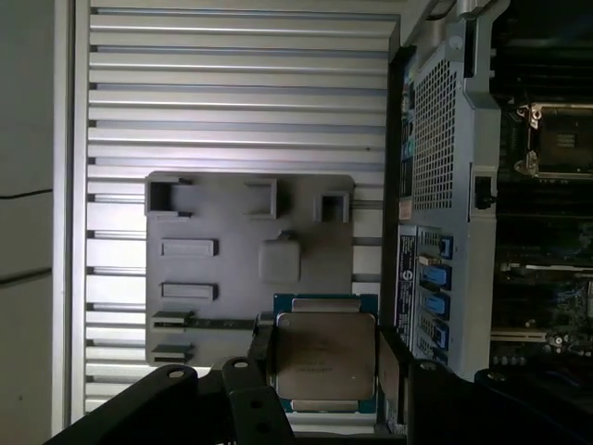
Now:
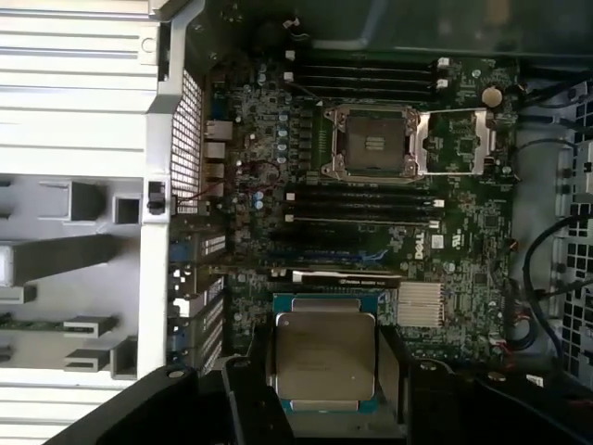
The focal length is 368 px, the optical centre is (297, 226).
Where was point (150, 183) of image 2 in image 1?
[477, 178]
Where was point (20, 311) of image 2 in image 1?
[205, 309]
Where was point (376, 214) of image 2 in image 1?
[566, 210]
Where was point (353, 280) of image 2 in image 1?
[587, 273]
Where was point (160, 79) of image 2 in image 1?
[466, 75]
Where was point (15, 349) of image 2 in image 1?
[197, 348]
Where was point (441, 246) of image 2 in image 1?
out of view
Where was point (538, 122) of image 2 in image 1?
out of view
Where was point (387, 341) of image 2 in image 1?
on the gripper
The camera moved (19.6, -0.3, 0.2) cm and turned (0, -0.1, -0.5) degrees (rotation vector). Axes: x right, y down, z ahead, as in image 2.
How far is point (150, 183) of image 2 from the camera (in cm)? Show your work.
Same point in image 1: (477, 178)
Lens distortion: small
Corrected for the turn = (477, 178) rotated by (0, 0.1, 0.5) degrees = (478, 180)
Shift in x = 478 - 150 = 328 px
Pixels from centre = 478 - 297 = 181 px
Depth = (focal length · move right - pixels from centre · move ahead) / shift = (368 · 19.6 - 181 · 0.2) / 328 = (7212.8 - 36.2) / 328 = 7176.6 / 328 = 21.9 cm
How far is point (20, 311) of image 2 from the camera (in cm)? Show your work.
Same point in image 1: (205, 309)
Lens distortion: small
Corrected for the turn = (205, 309) rotated by (0, 0.1, 0.5) degrees = (205, 308)
Shift in x = 205 - 20 = 185 px
Pixels from centre = 205 - 297 = -92 px
Depth = (focal length · move right - pixels from centre · move ahead) / shift = (368 · 19.6 - (-92) · 0.2) / 185 = (7212.8 - (-18.4)) / 185 = 7231.2 / 185 = 39.1 cm
